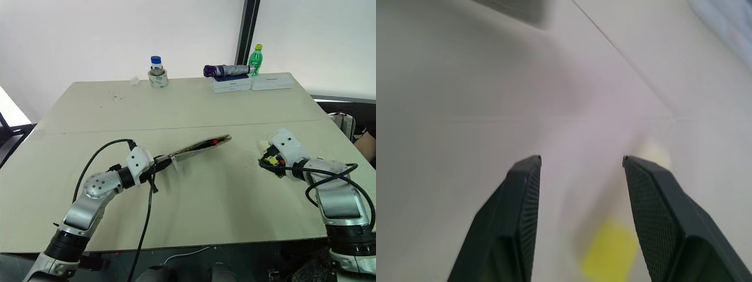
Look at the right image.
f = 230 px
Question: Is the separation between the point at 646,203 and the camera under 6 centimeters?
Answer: No

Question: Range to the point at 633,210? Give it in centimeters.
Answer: Roughly 8.9 centimeters from the viewpoint.

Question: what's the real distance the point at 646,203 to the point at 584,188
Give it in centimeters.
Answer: It's about 8.9 centimeters.

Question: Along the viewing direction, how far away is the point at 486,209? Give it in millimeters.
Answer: 64 millimeters.

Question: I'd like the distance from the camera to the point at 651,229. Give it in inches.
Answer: Estimated at 2.8 inches.

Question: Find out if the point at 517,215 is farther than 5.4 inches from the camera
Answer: No

